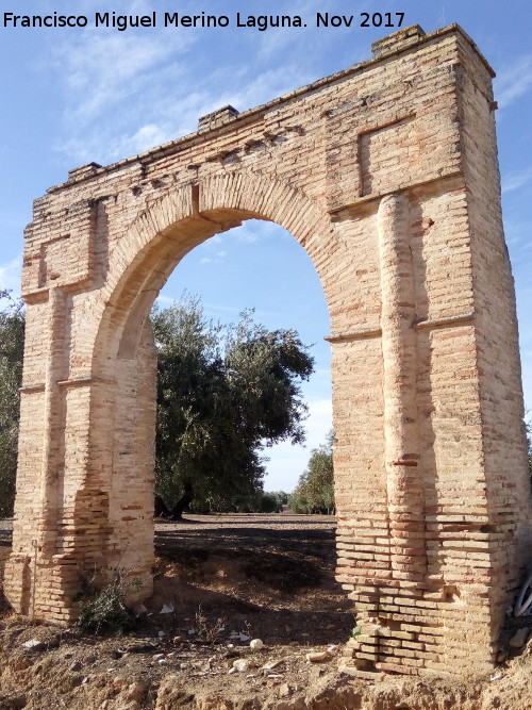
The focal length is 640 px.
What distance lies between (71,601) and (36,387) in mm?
2906

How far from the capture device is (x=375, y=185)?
654 centimetres

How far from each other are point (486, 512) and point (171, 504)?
1296cm

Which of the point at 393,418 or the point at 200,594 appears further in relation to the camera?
the point at 200,594

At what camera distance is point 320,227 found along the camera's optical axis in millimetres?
6945

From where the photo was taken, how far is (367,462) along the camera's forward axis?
20.0ft

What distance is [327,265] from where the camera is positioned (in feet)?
22.3

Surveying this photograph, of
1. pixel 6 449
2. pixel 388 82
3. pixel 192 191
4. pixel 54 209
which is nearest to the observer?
pixel 388 82

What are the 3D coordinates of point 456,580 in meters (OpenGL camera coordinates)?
(1.60, -1.89, -5.41)

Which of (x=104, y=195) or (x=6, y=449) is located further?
(x=6, y=449)

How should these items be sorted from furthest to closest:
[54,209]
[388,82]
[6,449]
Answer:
1. [6,449]
2. [54,209]
3. [388,82]

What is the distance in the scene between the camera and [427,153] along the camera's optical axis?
6.20 m

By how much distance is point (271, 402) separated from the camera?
14.1 m

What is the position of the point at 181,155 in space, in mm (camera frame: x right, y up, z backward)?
(-1117, 2628, -8508)

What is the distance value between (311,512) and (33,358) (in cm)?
2993

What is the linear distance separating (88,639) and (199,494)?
6.69 m

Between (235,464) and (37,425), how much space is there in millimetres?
5544

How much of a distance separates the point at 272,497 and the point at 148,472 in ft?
107

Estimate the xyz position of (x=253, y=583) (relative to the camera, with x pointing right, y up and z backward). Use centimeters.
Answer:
(-19, -354, -997)

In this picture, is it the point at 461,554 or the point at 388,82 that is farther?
the point at 388,82

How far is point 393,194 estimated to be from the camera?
6355 millimetres

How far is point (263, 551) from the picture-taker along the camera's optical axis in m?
11.5

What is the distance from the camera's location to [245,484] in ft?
45.4
